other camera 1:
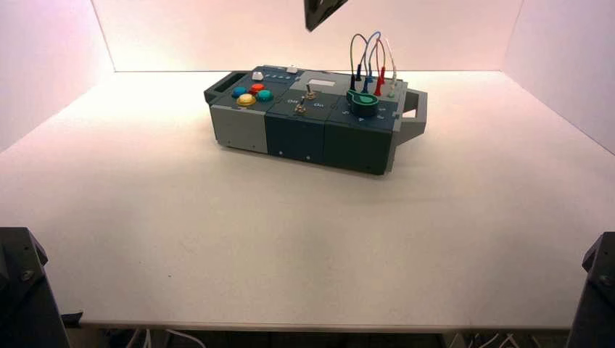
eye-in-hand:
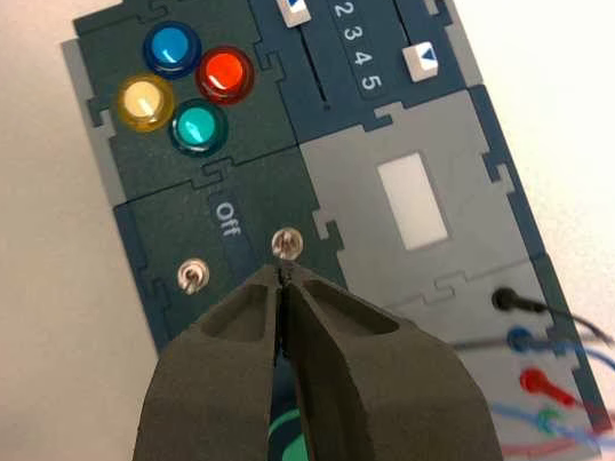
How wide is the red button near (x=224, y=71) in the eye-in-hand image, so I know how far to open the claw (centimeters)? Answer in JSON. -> {"estimate_cm": 3.2}
